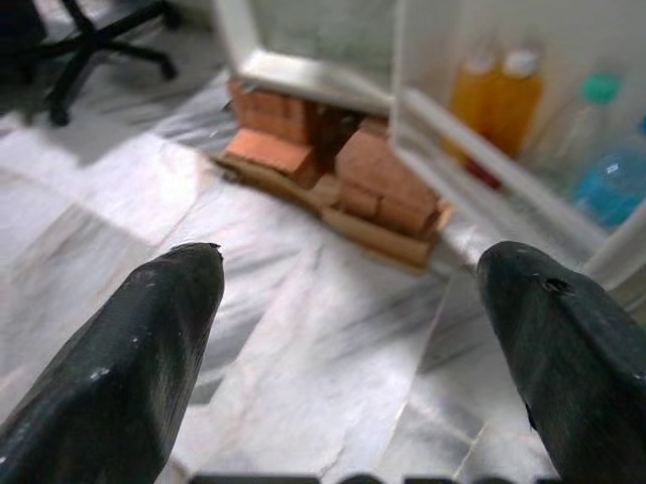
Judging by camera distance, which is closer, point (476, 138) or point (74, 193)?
point (476, 138)

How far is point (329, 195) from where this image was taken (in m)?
0.916

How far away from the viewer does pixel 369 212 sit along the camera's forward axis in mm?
833

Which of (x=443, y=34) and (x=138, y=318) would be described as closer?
(x=138, y=318)

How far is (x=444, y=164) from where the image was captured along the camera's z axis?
1.876 ft

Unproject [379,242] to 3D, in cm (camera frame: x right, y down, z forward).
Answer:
(10.9, -0.3, 83.9)

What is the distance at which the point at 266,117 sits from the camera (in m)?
0.938

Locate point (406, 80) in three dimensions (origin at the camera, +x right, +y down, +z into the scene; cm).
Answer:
(10.6, -21.4, 53.8)

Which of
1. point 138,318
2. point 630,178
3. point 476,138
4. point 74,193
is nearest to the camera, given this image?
point 138,318

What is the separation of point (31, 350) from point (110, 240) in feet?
0.891

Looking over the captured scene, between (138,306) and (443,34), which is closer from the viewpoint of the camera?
(138,306)

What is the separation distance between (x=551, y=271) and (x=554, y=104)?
0.420m

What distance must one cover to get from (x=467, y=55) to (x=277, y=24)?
0.492m

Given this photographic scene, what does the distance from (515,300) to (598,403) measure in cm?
2.5

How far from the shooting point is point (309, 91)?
825mm

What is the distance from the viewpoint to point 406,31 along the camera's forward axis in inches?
19.15

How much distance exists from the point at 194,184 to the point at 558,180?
0.816 m

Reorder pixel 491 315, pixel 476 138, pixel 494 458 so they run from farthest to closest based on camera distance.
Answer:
pixel 494 458 > pixel 476 138 > pixel 491 315

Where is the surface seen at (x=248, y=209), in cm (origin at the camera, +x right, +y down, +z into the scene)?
(-17.6, -8.0, 95.7)

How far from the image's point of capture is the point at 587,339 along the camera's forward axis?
2.44 inches

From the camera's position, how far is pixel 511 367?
8.6 cm

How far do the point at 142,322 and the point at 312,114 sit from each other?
0.891 metres

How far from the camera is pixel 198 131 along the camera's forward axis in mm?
1115
